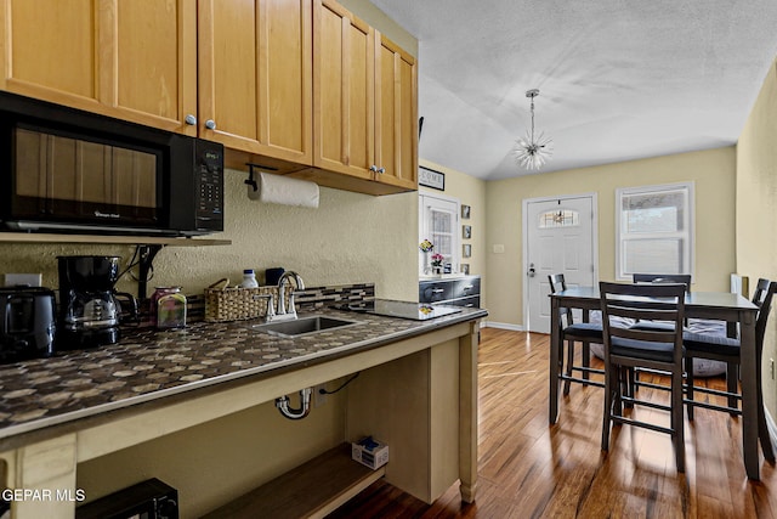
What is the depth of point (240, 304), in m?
1.54
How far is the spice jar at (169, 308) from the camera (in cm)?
135.5
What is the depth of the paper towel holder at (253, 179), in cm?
160.8
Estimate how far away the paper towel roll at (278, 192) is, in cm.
163.6
